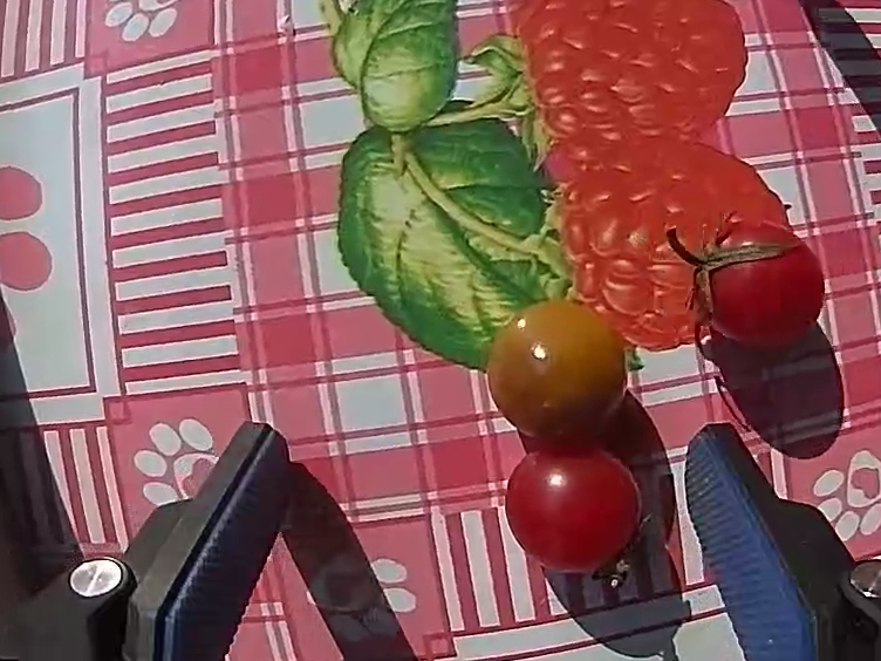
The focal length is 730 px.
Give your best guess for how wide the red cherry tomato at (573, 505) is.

2.2 centimetres

